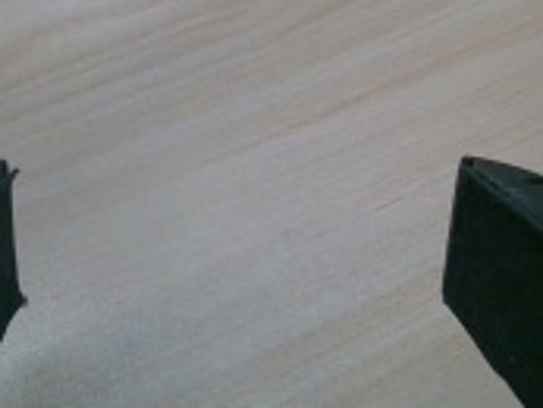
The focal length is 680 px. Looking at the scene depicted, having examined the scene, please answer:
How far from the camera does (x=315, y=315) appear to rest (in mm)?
151

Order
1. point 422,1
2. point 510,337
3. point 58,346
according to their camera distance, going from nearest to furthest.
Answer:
1. point 510,337
2. point 58,346
3. point 422,1

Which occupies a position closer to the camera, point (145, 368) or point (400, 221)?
point (145, 368)

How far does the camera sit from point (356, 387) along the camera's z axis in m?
0.146

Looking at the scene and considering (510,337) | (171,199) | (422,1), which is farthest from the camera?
(422,1)

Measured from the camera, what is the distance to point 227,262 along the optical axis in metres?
0.152

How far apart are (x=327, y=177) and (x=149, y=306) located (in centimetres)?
5.4

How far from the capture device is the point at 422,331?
6.11 inches

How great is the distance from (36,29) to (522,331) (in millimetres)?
137

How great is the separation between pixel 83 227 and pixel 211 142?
0.038 metres

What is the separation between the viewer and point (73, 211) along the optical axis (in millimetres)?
149

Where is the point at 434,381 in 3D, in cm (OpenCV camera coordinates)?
(3.3, 3.7, 15.1)

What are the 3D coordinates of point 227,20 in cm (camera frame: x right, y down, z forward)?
(-1.2, -5.1, 18.5)

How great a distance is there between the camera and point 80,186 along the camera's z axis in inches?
5.99

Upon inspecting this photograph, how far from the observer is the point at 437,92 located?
189mm

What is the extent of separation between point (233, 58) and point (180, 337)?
77 millimetres

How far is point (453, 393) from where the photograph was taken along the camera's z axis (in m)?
0.150

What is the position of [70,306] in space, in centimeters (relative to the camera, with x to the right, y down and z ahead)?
(-4.2, 2.1, 13.9)

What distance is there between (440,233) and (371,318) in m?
0.029

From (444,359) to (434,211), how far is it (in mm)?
35

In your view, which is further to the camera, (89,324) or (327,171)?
(327,171)

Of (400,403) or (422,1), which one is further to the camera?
(422,1)

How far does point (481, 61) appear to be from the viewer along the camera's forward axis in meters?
0.198
